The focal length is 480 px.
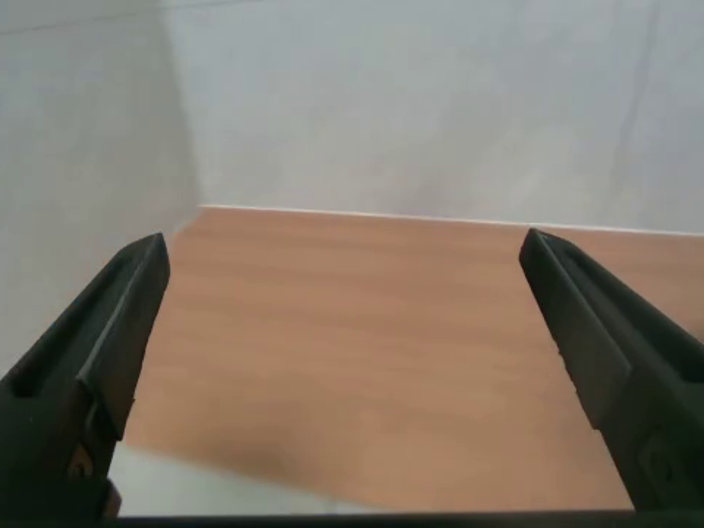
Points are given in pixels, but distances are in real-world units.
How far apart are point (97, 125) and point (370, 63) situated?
44.2 centimetres

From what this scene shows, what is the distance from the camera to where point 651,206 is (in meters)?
0.839

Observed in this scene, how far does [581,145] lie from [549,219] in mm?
137

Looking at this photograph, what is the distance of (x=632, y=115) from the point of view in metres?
0.766

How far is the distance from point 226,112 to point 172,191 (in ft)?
0.603

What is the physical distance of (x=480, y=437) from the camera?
498mm

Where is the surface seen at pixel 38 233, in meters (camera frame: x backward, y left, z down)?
(-0.609, 0.422, -0.041)

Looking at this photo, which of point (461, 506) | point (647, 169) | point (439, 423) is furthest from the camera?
point (647, 169)

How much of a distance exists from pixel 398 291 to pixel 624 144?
17.04 inches

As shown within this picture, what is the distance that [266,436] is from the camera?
499mm

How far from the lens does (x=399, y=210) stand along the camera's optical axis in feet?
3.062

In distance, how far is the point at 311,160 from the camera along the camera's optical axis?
908mm

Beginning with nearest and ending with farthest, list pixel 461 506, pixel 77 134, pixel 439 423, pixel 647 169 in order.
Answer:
pixel 461 506 < pixel 439 423 < pixel 77 134 < pixel 647 169

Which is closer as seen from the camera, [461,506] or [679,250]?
[461,506]

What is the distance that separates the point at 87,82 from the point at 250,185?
0.367 metres

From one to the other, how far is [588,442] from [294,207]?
2.188 feet

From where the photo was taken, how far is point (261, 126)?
2.914ft

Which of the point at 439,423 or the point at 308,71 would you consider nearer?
the point at 439,423

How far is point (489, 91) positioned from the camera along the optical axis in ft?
2.573

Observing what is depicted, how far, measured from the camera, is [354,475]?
461 mm

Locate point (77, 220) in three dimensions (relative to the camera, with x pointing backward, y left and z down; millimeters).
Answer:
(-673, 407, -64)

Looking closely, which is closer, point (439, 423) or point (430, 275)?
point (439, 423)

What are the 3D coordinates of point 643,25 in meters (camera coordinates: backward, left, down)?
(-0.705, -0.407, -0.335)
